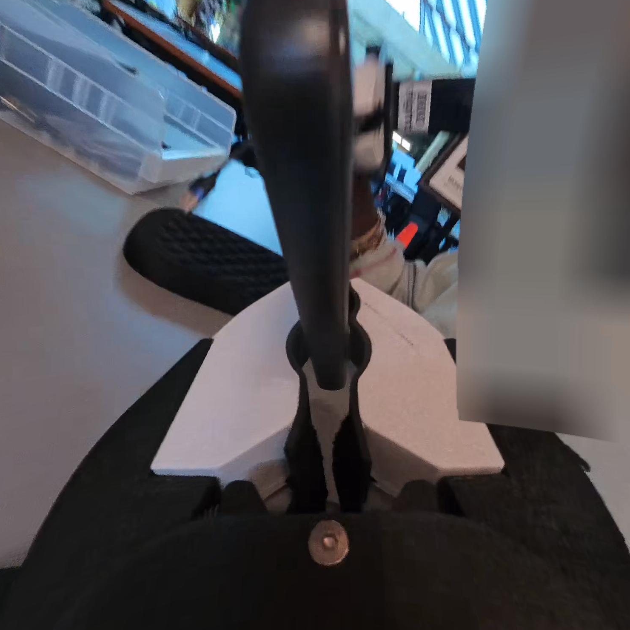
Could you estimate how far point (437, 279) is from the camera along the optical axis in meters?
0.42

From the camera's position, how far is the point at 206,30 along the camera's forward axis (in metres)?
4.70

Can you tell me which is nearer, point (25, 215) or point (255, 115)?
point (255, 115)

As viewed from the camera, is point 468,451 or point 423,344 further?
point 423,344

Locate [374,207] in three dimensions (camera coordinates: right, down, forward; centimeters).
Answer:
(6.8, -12.0, 37.5)

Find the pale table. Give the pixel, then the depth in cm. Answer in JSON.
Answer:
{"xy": [34, 318], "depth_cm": 18.7}

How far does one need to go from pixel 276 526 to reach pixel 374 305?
6.9 cm

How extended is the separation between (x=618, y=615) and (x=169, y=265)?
10.73 inches

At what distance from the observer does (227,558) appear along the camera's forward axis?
0.05m

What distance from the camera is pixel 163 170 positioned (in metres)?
0.35

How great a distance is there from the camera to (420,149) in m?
4.00

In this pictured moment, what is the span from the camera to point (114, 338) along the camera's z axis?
0.20m

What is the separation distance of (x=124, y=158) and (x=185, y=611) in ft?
1.24

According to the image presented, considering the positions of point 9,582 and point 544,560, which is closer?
point 544,560

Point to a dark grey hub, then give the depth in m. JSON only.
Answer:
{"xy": [299, 111], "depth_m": 0.038}

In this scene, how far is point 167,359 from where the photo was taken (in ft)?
0.70

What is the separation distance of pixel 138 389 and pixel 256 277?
15.2 cm

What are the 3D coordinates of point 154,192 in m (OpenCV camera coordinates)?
(-0.175, -0.135, 0.386)

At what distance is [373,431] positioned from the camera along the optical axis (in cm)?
6.9
